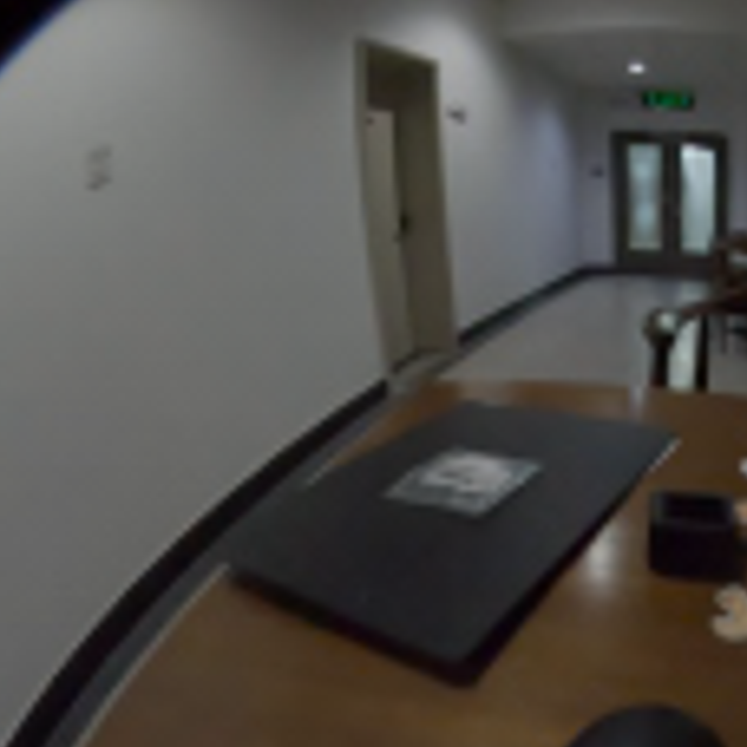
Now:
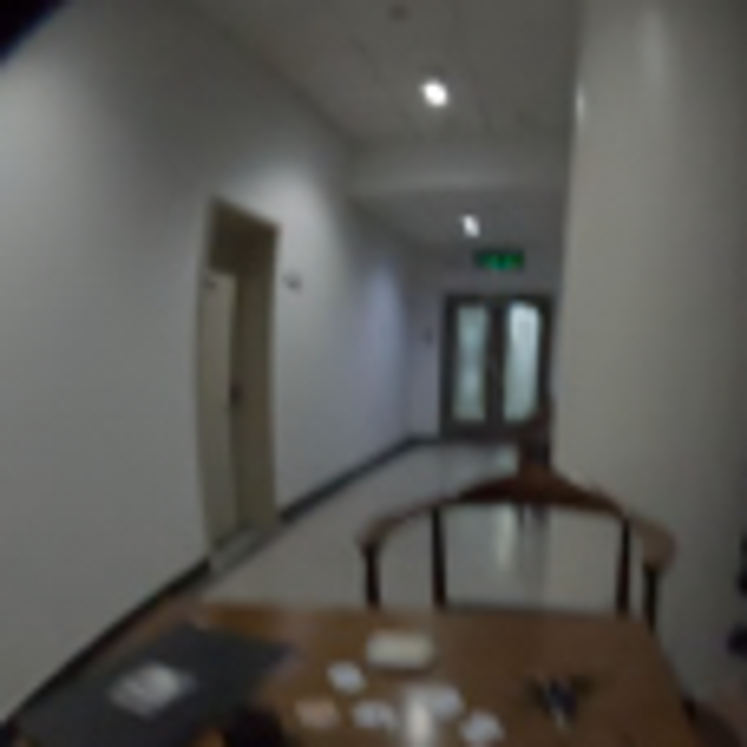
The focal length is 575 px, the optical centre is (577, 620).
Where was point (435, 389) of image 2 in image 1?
[608, 222]
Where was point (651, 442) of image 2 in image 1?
out of view
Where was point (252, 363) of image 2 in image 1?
[420, 192]
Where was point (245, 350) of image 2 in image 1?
[411, 181]
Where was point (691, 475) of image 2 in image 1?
out of view
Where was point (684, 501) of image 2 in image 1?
out of view
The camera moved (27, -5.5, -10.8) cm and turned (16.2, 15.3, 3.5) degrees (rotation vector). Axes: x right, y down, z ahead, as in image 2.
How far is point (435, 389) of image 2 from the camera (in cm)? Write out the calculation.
Same point in image 1: (608, 222)
Lens distortion: too large to triangulate
Estimated depth: about 660.5 cm
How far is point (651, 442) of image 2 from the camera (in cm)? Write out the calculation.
Same point in image 1: out of view, so can't triangulate
Estimated depth: about 151.2 cm
